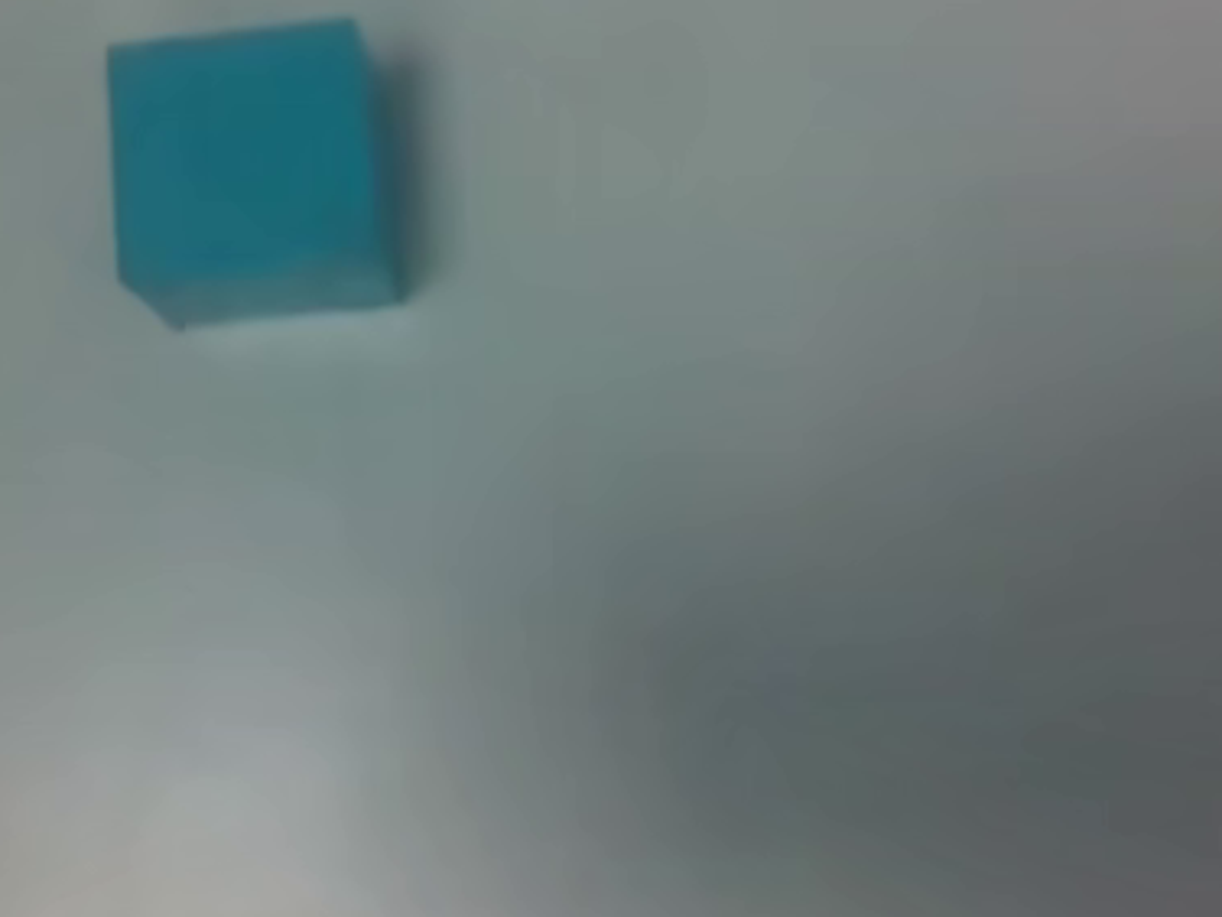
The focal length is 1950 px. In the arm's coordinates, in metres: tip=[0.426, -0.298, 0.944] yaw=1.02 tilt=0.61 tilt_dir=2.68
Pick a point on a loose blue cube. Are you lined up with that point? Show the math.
Loose blue cube: at (248, 170)
Where the gripper would land if lowered vertically: (489, 807)
Offset right in the picture: about -0.034 m
Offset up in the picture: about 0.094 m
Picture right, in the arm's axes = (cos(yaw), sin(yaw)) = (cos(1.02), sin(1.02)) = (0.523, 0.852)
Picture up, in the arm's axes = (-sin(yaw), cos(yaw)) = (-0.852, 0.523)
Move = offset right * picture right + offset up * picture up = -0.034 * (0.523, 0.852) + 0.094 * (-0.852, 0.523) = (-0.098, 0.020) m
Target = tip + move = (0.426, -0.298) + (-0.098, 0.020) = (0.328, -0.278) m
Distance to move = sqrt((-0.098)^2 + 0.020^2) = 0.100 m
Lined up (within 0.02 m)? 0.100 >= 0.02, so no
